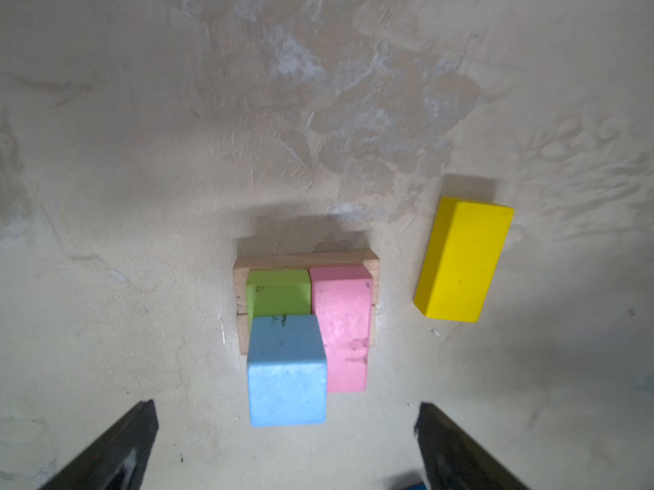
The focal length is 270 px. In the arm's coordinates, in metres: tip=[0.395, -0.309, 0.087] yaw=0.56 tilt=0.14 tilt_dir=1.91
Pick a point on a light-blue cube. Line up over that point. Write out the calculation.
Light-blue cube: at (287, 368)
Where the gripper would land: (283, 375)
Gap right in the picture: about 0.002 m
Gap up in the picture: about 0.003 m
Picture right, in the arm's axes = (cos(yaw), sin(yaw)) = (cos(0.56), sin(0.56)) = (0.847, 0.531)
Picture up, in the arm's axes = (-sin(yaw), cos(yaw)) = (-0.531, 0.847)
Move = gap right * picture right + gap up * picture up = 0.002 * (0.847, 0.531) + 0.003 * (-0.531, 0.847) = (0.000, 0.004) m
New position = tip + move = (0.395, -0.309) + (0.000, 0.004) = (0.395, -0.305) m
Distance to move = sqrt(0.000^2 + 0.004^2) = 0.004 m
Already lined up (within 0.02 m)? 0.004 < 0.02, so yes
